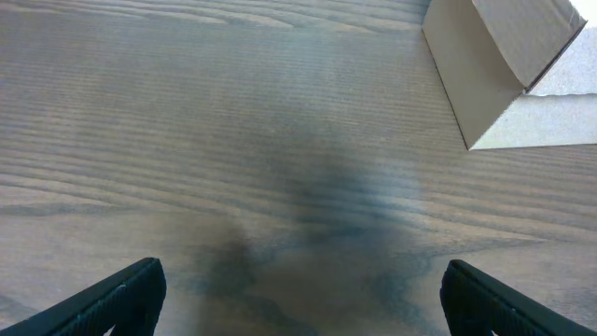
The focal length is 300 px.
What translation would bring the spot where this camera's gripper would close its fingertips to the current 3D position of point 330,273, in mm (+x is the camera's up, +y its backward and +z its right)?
(-26, -77, 18)

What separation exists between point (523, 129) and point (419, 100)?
0.071 metres

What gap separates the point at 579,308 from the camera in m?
0.165

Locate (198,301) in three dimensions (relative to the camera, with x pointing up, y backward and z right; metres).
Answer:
(-0.073, -0.165, -0.056)

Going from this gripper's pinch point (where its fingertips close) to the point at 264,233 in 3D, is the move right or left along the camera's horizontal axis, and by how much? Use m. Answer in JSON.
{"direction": "left", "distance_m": 0.021}

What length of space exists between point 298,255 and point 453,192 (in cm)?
10.9

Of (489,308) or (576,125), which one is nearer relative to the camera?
(489,308)

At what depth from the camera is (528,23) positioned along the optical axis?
14.8cm

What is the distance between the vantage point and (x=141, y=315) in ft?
0.275

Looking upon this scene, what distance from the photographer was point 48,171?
202 millimetres

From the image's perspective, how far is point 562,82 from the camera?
151 mm

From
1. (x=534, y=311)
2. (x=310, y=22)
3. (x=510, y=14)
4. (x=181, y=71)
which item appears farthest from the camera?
(x=310, y=22)

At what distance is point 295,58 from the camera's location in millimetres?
253

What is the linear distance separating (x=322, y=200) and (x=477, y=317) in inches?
4.76

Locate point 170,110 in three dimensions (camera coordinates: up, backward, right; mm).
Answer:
(43, -226, -98)

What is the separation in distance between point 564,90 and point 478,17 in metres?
0.067

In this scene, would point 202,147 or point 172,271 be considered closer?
point 172,271

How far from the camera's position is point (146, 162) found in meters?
0.205

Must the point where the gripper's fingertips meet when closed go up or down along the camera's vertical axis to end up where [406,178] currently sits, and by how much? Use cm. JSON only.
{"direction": "up", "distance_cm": 2.7}

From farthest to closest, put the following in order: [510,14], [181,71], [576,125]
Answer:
1. [181,71]
2. [576,125]
3. [510,14]

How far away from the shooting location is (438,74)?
0.246m

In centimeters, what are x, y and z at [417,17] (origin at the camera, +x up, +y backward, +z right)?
(14.1, -28.0, 10.8)

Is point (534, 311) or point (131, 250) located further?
point (131, 250)

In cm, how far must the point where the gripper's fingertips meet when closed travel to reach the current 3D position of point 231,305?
8.8

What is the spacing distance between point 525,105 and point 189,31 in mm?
261

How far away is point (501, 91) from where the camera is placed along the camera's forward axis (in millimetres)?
174
